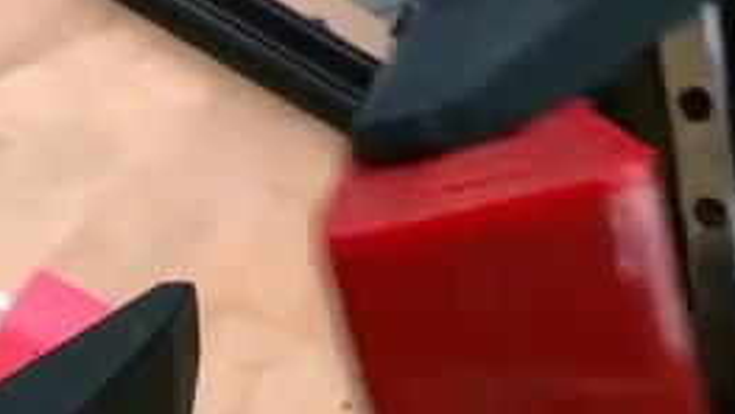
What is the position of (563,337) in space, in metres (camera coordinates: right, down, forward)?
(0.017, 0.011, 0.079)

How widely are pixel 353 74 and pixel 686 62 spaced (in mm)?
399

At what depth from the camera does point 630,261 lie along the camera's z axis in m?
0.076

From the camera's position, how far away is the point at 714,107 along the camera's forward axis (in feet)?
0.480

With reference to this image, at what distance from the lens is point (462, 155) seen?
0.093 metres

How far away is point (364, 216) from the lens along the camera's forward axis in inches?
3.17

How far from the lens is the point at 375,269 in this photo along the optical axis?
0.078 m

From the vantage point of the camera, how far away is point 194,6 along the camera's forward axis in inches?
19.99

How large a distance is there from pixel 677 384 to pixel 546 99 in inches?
1.35

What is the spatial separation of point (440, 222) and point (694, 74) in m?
0.085

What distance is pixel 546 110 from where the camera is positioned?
99 mm

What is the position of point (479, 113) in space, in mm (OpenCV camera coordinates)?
(12, -10, 93)

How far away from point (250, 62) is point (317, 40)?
57 millimetres

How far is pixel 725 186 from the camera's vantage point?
0.150 m

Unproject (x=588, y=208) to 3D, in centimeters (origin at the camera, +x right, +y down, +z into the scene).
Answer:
(1.8, 0.0, 7.5)

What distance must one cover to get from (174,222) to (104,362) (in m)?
0.317

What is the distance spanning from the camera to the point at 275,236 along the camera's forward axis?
1.378 ft
